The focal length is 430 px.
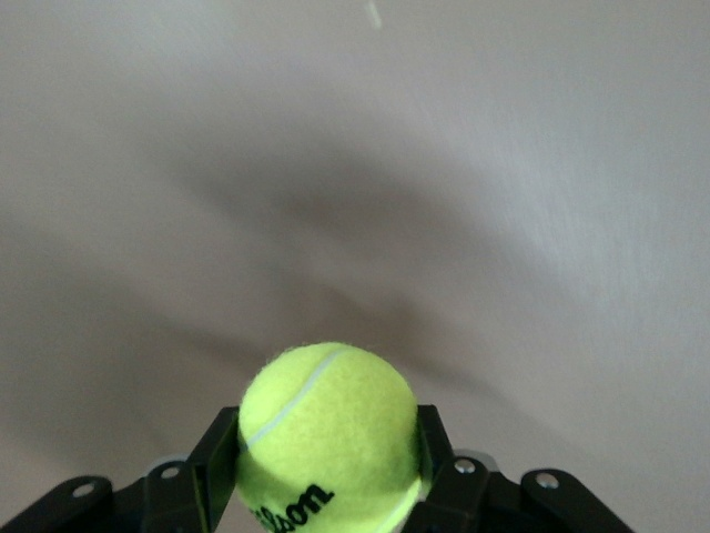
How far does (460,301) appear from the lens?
20.2cm

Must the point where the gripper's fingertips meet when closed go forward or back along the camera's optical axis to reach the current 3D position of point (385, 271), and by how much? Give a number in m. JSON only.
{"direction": "forward", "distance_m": 0.043}

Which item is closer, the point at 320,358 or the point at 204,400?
the point at 320,358

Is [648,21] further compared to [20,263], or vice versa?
[20,263]

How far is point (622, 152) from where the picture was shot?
18.0 cm

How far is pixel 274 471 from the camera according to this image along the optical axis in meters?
0.120

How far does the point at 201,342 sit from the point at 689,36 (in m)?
0.261

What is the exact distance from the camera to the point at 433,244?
201 millimetres

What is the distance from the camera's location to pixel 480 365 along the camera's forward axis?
206 millimetres

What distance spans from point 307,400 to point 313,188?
0.112 meters

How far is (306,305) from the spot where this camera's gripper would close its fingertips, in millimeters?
68

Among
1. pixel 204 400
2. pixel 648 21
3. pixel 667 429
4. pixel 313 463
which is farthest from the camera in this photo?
pixel 204 400

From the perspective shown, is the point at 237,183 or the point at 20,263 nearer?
the point at 237,183

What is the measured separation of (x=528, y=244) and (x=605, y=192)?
38 millimetres

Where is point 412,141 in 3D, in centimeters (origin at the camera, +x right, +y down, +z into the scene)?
(2.5, -5.8, 19.5)

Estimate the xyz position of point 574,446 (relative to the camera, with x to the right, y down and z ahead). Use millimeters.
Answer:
(104, 85, 204)

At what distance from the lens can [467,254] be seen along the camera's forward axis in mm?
199

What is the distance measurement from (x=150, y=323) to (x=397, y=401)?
16.3 centimetres

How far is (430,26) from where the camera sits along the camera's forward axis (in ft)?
0.609

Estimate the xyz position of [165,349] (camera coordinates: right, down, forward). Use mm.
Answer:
(-106, 45, 235)

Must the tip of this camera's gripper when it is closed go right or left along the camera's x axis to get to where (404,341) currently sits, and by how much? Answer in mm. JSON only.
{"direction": "right", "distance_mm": 34}

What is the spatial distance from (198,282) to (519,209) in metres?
0.164

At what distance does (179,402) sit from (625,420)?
0.228 meters

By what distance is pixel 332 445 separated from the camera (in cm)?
11.8

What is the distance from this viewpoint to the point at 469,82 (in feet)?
0.612

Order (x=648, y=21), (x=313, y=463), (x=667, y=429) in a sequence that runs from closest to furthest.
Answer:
(x=313, y=463), (x=648, y=21), (x=667, y=429)

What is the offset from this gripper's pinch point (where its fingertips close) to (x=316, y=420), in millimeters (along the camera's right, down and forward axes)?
(-1, -17, -42)
